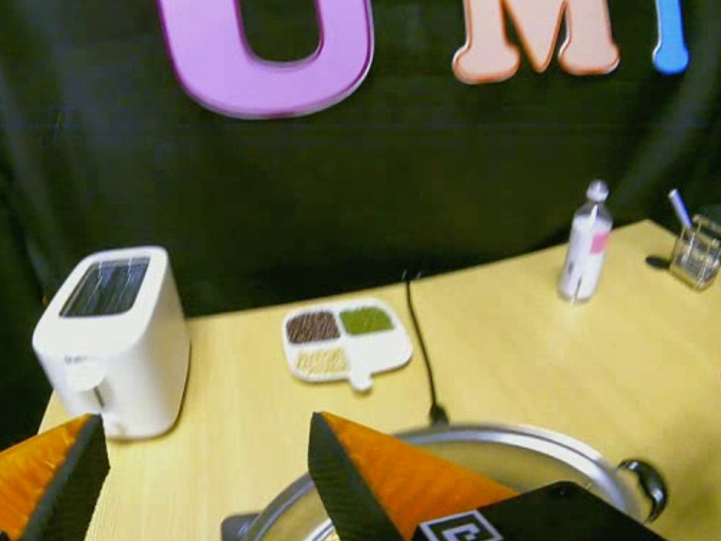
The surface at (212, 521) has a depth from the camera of 34.8 centimeters.
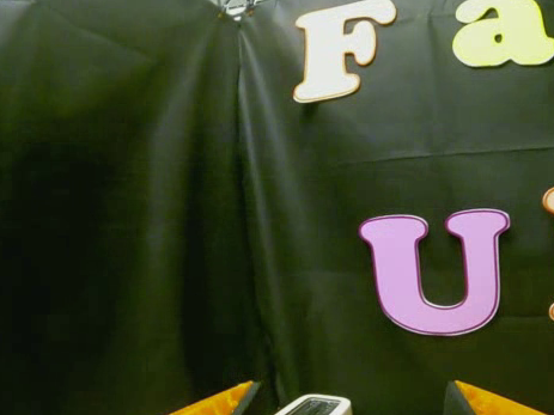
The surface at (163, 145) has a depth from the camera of 81.2 centimeters.
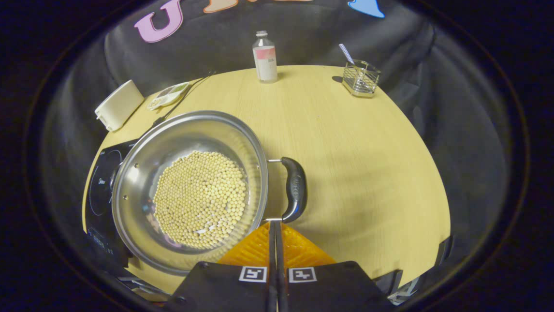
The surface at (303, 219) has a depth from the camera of 19.7 centimeters.
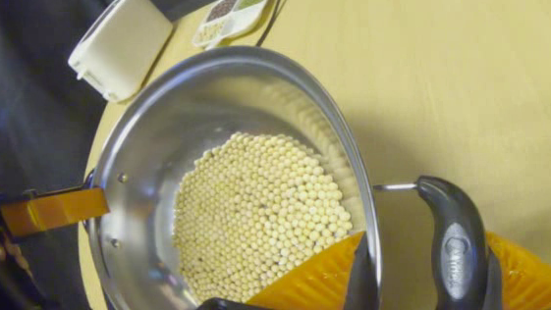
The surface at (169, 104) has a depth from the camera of 26.0 centimeters.
